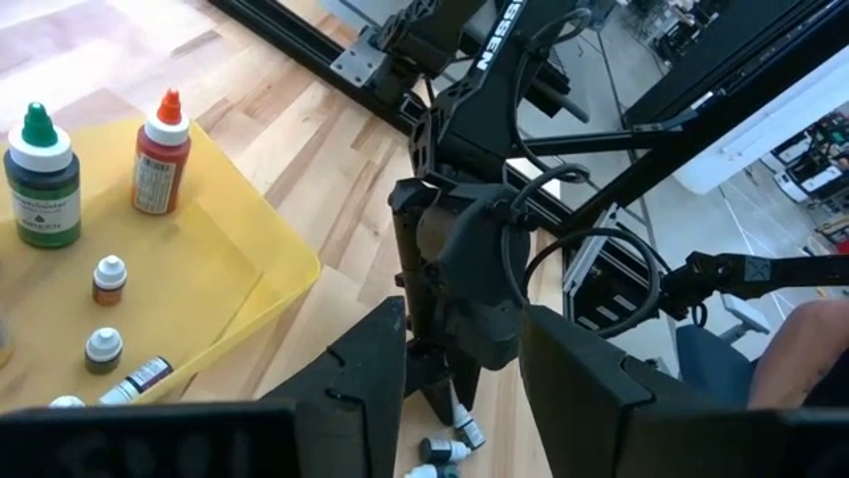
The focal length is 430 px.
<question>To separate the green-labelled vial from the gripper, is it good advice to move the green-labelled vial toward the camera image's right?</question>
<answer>no</answer>
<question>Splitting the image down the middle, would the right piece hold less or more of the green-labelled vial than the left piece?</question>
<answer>less</answer>
